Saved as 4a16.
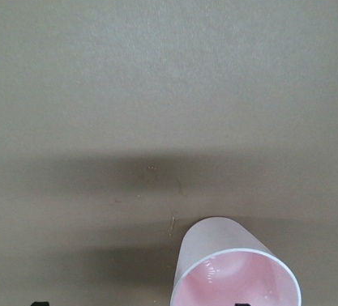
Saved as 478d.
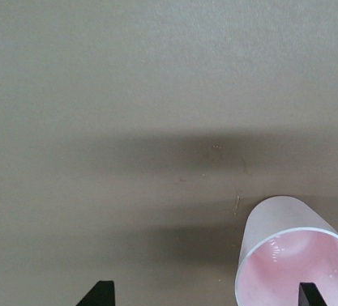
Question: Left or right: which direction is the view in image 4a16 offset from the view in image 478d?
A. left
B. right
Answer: B. right

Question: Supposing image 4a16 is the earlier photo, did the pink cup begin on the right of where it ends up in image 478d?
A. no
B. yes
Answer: A. no

